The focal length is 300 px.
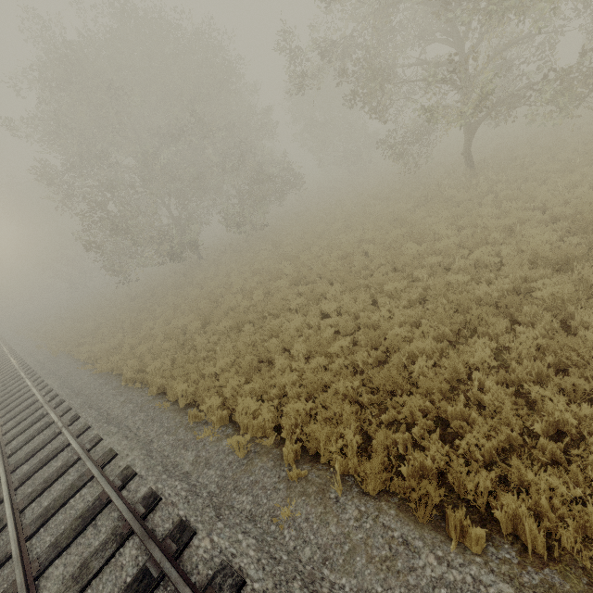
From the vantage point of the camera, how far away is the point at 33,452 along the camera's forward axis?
8680mm

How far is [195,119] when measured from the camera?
18.0 meters

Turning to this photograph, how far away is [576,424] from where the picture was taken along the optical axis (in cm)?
387

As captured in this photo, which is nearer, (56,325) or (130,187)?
(130,187)

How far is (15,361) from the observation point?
21.1 m

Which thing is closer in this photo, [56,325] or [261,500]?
[261,500]

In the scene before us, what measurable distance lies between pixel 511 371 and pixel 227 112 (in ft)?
89.9

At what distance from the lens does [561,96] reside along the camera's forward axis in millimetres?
11148

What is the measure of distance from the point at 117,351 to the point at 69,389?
317cm

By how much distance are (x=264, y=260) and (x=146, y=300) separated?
10043mm

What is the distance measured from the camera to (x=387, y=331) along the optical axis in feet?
24.6

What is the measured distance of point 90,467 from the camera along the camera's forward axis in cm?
664

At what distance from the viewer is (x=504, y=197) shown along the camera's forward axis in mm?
10828

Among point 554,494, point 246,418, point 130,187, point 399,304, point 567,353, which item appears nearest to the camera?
point 554,494

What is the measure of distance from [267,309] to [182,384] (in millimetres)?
4329

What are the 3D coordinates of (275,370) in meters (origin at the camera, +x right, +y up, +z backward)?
(-0.56, -1.98, -7.97)

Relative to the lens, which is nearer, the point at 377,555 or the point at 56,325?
the point at 377,555

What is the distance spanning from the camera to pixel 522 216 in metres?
9.19

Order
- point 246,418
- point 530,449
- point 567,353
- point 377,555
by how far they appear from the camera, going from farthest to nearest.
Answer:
point 246,418 → point 567,353 → point 530,449 → point 377,555

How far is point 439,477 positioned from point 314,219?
1921cm

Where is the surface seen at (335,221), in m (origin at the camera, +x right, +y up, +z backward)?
(2.41, 4.57, -18.17)

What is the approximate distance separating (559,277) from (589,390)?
2987 millimetres
